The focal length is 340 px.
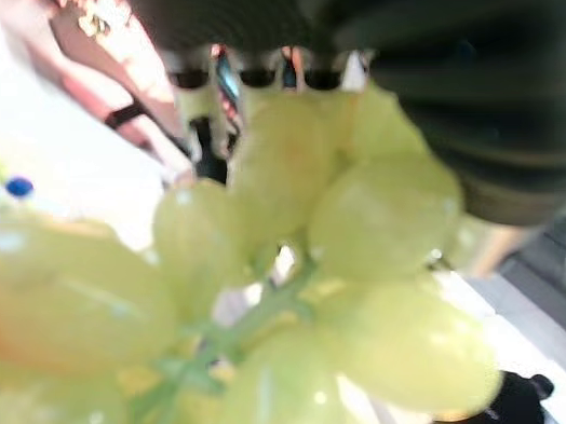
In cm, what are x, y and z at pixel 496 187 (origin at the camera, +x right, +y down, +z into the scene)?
(3.9, -0.4, 6.3)

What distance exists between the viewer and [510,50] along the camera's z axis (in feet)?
0.148

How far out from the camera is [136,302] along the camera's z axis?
69 mm

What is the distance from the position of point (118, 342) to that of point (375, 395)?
0.057m

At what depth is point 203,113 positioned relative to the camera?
120 mm

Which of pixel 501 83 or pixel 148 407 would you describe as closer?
pixel 501 83

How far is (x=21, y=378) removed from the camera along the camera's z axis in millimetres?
62

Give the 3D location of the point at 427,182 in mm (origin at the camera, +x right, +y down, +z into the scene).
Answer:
(29, -6, 70)

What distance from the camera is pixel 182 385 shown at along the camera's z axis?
7.2 cm

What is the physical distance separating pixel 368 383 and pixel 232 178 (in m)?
0.059

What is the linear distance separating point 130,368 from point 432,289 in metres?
0.068

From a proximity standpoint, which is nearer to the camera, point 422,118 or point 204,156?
point 422,118

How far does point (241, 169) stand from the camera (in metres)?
0.087

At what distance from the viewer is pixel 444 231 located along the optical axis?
7.2cm

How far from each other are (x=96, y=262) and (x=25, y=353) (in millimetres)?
20

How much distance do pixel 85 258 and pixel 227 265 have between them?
2.9 centimetres

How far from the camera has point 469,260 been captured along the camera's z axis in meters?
0.077

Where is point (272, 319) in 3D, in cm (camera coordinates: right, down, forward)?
(-0.2, 2.5, 7.8)

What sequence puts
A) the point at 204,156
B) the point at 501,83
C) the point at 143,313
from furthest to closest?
the point at 204,156 > the point at 143,313 > the point at 501,83

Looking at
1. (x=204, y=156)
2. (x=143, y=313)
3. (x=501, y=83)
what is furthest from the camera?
(x=204, y=156)

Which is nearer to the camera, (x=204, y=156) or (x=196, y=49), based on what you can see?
(x=196, y=49)

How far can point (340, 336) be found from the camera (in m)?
0.077
